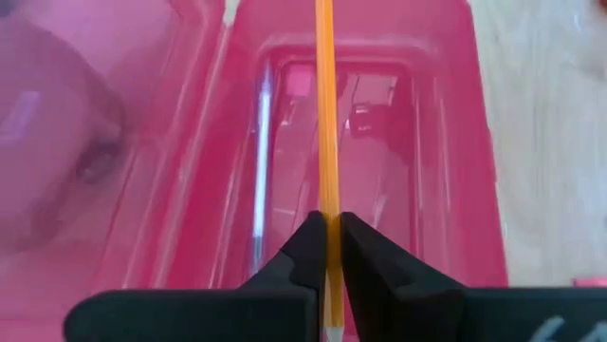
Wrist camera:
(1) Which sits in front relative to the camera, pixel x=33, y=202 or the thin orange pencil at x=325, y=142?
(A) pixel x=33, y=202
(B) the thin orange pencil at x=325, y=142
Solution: B
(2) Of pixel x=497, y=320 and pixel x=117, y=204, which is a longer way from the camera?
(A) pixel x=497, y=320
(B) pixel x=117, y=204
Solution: B
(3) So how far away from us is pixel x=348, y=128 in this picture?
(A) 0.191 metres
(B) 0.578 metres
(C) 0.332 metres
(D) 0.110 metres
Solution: A
